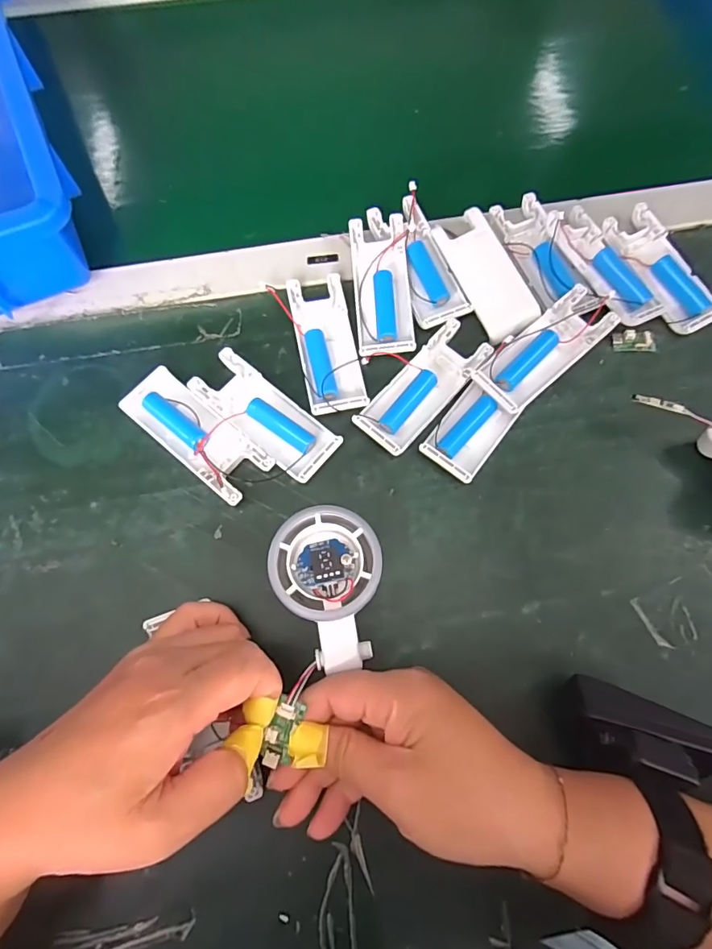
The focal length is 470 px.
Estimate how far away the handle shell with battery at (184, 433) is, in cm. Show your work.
Endpoints: (126, 395), (242, 497)
Physical span ≈ 10.1 cm
Span in pixels = √((242 - 126)² + (497 - 395)²) = 154 px
Depth = focal length × physical span / span in pixels = 470 × 10.1 / 154 = 30.8 cm
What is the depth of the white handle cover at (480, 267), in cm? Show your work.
Endpoints: (464, 213), (526, 327)
Physical span ≈ 9.3 cm
Span in pixels = √((526 - 464)² + (327 - 213)²) = 130 px
Depth = focal length × physical span / span in pixels = 470 × 9.3 / 130 = 33.6 cm
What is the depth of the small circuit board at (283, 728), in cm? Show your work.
Endpoints: (287, 696), (268, 769)
Physical span ≈ 3.7 cm
Span in pixels = √((287 - 268)² + (769 - 696)²) = 75 px
Depth = focal length × physical span / span in pixels = 470 × 3.7 / 75 = 23.2 cm
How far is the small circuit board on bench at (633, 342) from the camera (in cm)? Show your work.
Endpoints: (611, 340), (655, 340)
Physical span ≈ 3.2 cm
Span in pixels = 655 - 611 = 44 px
Depth = focal length × physical span / span in pixels = 470 × 3.2 / 44 = 34.2 cm
